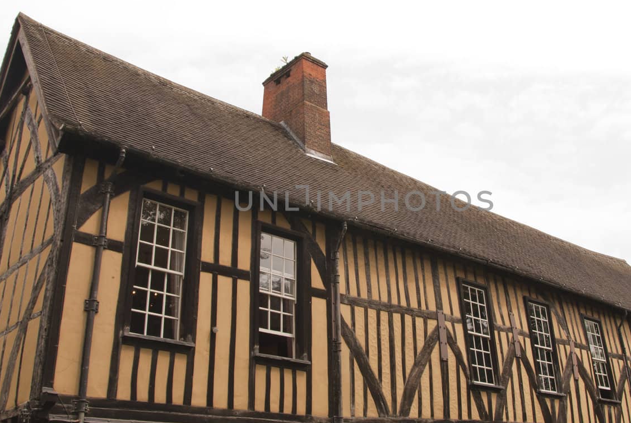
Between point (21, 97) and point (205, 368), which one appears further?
point (21, 97)

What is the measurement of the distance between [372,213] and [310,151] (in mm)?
2436

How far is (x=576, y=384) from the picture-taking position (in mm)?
13983

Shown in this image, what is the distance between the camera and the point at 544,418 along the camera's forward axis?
12.9 meters

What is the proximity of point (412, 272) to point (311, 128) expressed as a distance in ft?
12.8

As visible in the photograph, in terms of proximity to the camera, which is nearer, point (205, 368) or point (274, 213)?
point (205, 368)

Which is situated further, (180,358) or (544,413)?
(544,413)

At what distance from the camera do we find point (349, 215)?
10.9 metres

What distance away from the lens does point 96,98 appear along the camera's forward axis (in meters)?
10.0

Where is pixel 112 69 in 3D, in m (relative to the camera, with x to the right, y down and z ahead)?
(-3.35, -2.36, 11.73)

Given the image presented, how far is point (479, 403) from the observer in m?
11.8

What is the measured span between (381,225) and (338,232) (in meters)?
0.87

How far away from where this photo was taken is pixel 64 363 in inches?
295

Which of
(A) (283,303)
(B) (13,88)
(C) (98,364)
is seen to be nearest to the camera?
(C) (98,364)

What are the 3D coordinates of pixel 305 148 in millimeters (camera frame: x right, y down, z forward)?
(-196, -1227, 13617)

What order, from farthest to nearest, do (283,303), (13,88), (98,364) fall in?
(13,88) > (283,303) > (98,364)

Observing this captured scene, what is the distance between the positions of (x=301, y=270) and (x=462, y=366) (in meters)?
3.63

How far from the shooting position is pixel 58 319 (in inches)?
300

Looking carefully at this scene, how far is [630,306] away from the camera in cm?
1652

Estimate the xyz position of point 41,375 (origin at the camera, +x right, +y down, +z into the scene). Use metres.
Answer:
(-2.80, 1.67, 7.36)

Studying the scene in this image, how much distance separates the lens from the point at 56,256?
25.9ft

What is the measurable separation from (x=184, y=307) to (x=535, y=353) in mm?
7761

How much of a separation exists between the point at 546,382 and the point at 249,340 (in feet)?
23.3
